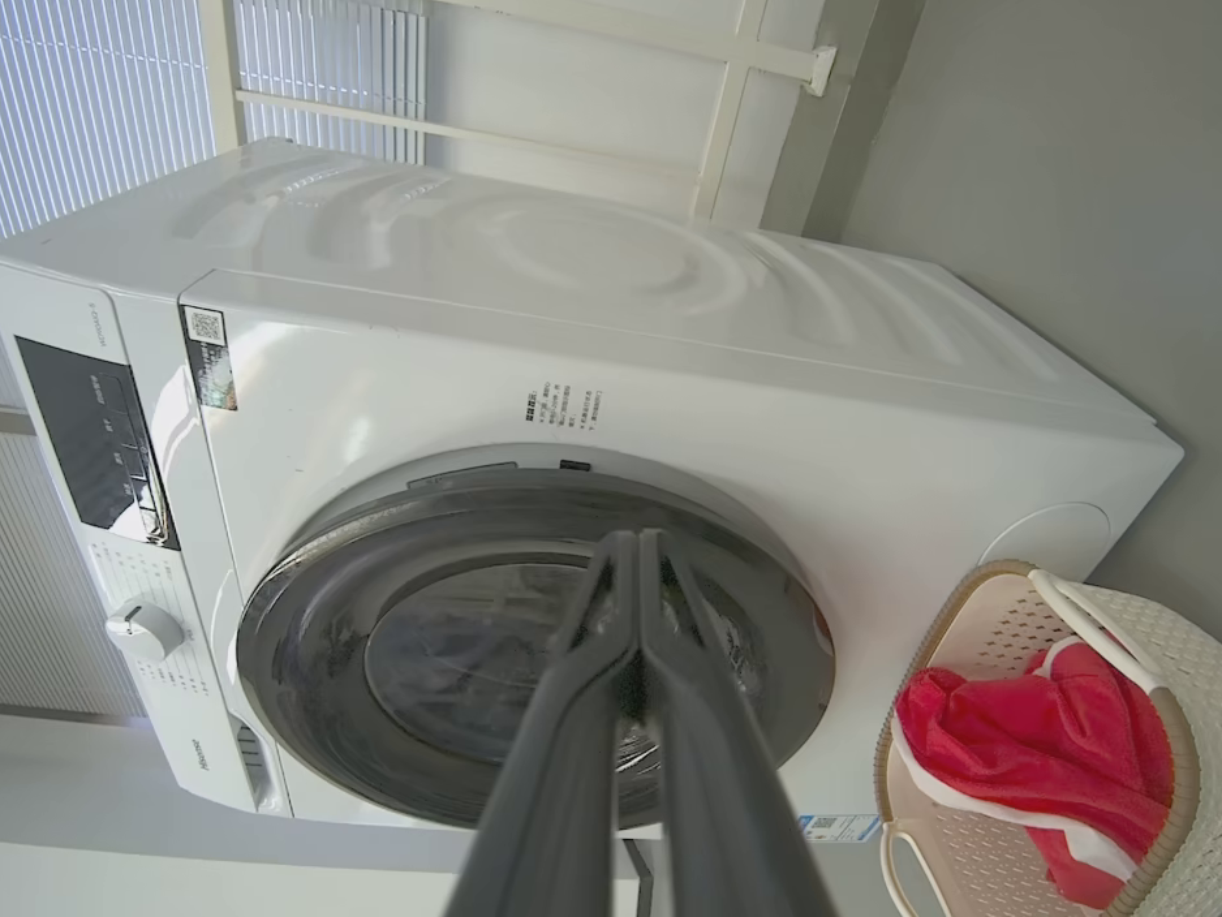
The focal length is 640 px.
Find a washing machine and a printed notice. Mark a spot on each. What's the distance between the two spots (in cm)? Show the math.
Washing machine: at (390, 374), depth ~ 40.9 cm
Printed notice: at (563, 404), depth ~ 41.8 cm
Gap in the image plane ~ 11.1 cm
Depth gap = 41.8 - 40.9 = 0.9 cm
Distance = sqrt(gap in the image plane**2 + depth gap**2) = sqrt(11.1**2 + 0.9**2) = 11.1 cm
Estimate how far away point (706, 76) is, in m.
1.152
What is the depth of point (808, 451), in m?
0.439
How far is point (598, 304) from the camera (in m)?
0.484
